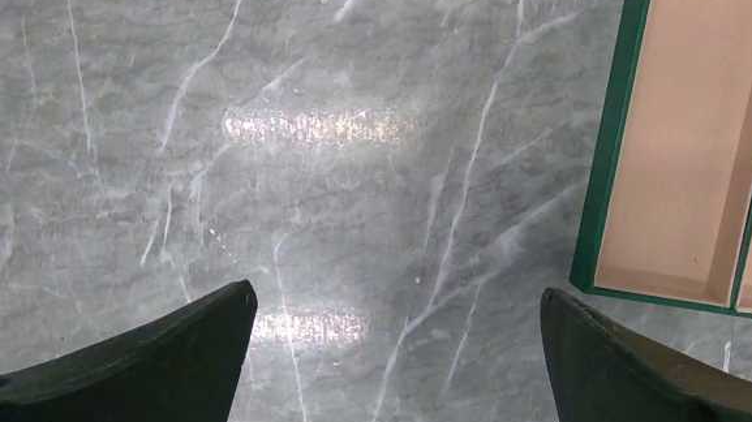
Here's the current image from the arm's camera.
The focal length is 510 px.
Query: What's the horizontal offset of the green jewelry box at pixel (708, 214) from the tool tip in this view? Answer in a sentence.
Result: The off-center distance of the green jewelry box from the gripper centerline is 143 mm to the right.
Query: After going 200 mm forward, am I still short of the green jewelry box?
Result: No
